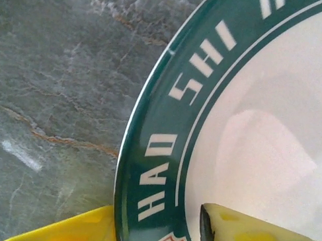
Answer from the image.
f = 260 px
1. From the wrist camera view, is the teal-rimmed white plate near (261, 128) on the gripper's left side?
(A) Yes
(B) No
B
2. How much more forward travel do the fingers need to be level with the teal-rimmed white plate near (261, 128)?
(A) 5.8 inches
(B) 1.4 inches
(C) 0.7 inches
(D) 2.8 inches
C
3. Which way, up or down in its own camera frame, should the end effector shift to point directly at the teal-rimmed white plate near (261, 128)?
(A) down
(B) up
B
